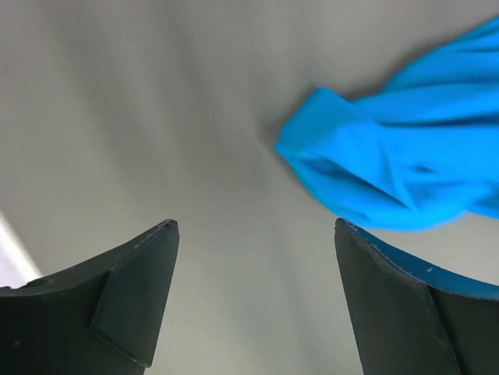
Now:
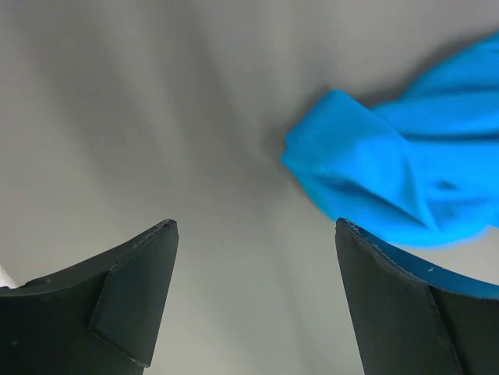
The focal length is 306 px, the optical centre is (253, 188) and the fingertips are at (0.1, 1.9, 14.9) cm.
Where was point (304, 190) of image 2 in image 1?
[297, 178]
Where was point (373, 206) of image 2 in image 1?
[357, 188]
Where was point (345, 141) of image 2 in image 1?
[331, 129]
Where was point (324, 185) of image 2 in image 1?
[314, 170]
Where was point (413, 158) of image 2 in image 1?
[390, 143]
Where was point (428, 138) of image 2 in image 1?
[404, 126]
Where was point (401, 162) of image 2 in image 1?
[378, 147]
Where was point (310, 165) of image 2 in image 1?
[301, 152]
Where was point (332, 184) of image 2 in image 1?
[321, 170]
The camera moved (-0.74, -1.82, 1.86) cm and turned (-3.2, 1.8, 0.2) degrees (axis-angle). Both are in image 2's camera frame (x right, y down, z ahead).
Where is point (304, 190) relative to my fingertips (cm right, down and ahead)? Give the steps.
In image 1: (297, 178)
Lens distortion: small
Corrected for the turn = (297, 178) rotated by (3.2, -1.8, -0.2) degrees = (287, 161)
Shift in y = 161 - 190 = -29 px
Pixels from centre = 161 - 188 = -27 px
Depth = (focal length * move down - pixels from centre * move ahead) / shift = (306 * (-1.82) - (-27) * 1.86) / (-29) = (-556.92 - (-50.22)) / (-29) = -506.7 / (-29) = 17.5 cm
Right of the camera = (x - centre x) * depth / focal length = (304 - 253) * 17.5 / 306 = 2.9 cm
Down from the camera = (y - centre y) * depth / focal length = (190 - 188) * 17.5 / 306 = 0.1 cm
Offset = (right, down, depth) - fingertips = (2.9, 0.1, 17.5) - (0.1, 1.9, 14.9) = (2.8, -1.8, 2.6) cm
Would closing now pinch that exact spot? no
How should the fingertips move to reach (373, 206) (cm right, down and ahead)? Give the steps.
In image 1: (357, 188)
Lens distortion: small
Corrected for the turn = (357, 188) rotated by (3.2, -1.8, -0.2) degrees = (347, 171)
Shift in y = 171 - 206 = -35 px
Pixels from centre = 171 - 188 = -17 px
Depth = (focal length * move down - pixels from centre * move ahead) / shift = (306 * (-1.82) - (-17) * 1.86) / (-35) = (-556.92 - (-31.62)) / (-35) = -525.3 / (-35) = 15.0 cm
Right of the camera = (x - centre x) * depth / focal length = (373 - 253) * 15.0 / 306 = 5.9 cm
Down from the camera = (y - centre y) * depth / focal length = (206 - 188) * 15.0 / 306 = 0.9 cm
Offset = (right, down, depth) - fingertips = (5.9, 0.9, 15.0) - (0.1, 1.9, 14.9) = (5.8, -1.0, 0.1) cm
Would closing now pinch that exact spot? no
